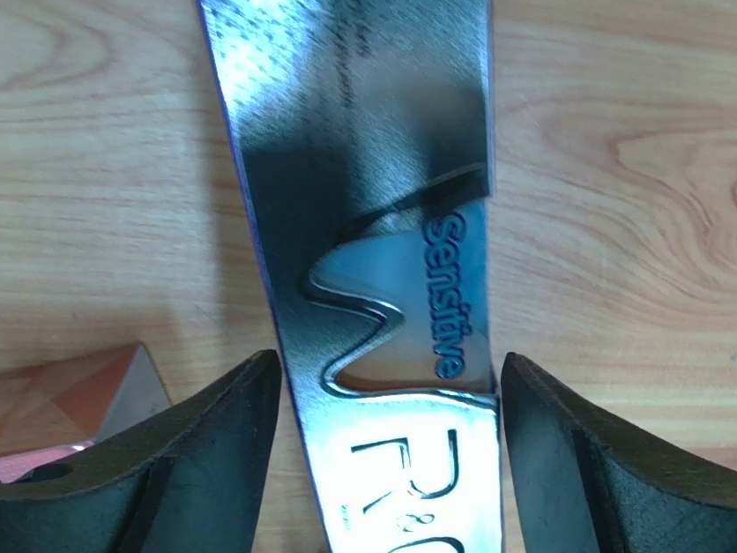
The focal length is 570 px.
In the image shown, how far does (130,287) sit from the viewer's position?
0.510 feet

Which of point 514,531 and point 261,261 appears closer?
point 261,261

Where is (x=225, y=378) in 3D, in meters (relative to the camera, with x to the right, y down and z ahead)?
(-0.030, 0.022, 0.122)

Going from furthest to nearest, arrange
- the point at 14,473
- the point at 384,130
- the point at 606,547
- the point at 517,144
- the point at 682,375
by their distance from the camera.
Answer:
1. the point at 682,375
2. the point at 517,144
3. the point at 14,473
4. the point at 384,130
5. the point at 606,547

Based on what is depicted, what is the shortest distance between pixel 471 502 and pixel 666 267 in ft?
0.30

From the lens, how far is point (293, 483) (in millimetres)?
189

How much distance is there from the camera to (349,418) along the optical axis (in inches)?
4.99

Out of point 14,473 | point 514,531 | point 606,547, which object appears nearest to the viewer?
point 606,547

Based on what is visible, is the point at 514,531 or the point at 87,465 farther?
the point at 514,531

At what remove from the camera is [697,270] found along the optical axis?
0.17 metres

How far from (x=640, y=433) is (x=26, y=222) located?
5.77 inches

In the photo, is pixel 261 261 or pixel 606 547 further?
pixel 261 261

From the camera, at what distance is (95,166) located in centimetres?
14.2

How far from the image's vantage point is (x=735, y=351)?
0.18 m

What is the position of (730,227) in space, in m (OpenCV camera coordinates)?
(0.107, -0.015, 0.163)

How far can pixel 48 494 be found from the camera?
2.40 inches

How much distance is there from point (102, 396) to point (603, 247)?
140 mm

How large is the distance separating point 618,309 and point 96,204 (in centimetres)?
14.9

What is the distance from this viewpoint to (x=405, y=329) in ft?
0.40

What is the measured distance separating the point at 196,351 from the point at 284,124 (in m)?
0.09

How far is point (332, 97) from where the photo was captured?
0.10 metres

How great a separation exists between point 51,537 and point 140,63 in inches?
4.42

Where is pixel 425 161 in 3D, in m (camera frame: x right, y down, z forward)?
(0.011, -0.021, 0.106)
